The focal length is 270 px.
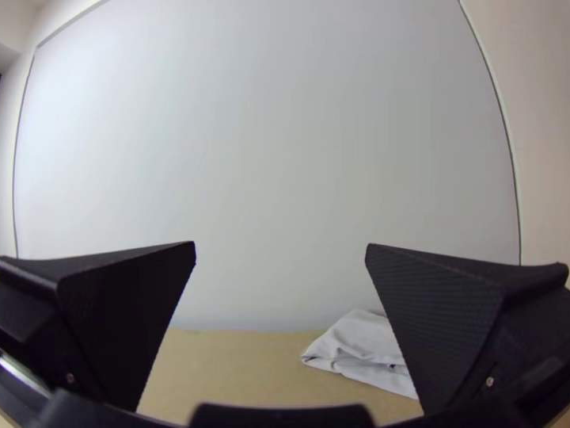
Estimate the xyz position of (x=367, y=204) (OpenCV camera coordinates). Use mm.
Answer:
(184, -18, 589)

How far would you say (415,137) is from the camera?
0.57 m

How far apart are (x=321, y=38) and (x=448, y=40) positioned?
0.38 m

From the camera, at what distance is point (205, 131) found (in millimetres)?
637

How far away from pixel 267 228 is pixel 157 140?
38.0cm

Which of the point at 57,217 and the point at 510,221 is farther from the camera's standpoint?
the point at 57,217

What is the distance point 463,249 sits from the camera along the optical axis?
559 mm

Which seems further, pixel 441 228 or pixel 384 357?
pixel 441 228

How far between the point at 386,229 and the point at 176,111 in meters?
0.60

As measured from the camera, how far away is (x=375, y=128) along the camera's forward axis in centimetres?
58.4

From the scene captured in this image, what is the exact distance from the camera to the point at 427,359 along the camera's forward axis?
6.6 centimetres

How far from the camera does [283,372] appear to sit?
0.41 meters

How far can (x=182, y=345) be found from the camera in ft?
1.68

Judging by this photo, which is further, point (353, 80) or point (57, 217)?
point (57, 217)

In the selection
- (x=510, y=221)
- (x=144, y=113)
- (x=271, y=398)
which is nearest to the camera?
(x=271, y=398)

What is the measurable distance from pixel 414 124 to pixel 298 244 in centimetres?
39.6

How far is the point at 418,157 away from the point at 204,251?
557mm

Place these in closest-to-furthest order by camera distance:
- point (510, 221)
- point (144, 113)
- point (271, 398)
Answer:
point (271, 398)
point (510, 221)
point (144, 113)

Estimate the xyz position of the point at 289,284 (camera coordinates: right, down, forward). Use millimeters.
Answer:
(10, 162, 614)

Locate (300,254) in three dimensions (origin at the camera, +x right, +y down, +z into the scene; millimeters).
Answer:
(35, 91, 610)

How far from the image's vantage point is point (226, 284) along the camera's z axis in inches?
25.01

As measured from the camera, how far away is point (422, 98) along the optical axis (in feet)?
1.86

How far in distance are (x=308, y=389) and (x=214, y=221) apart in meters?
0.43
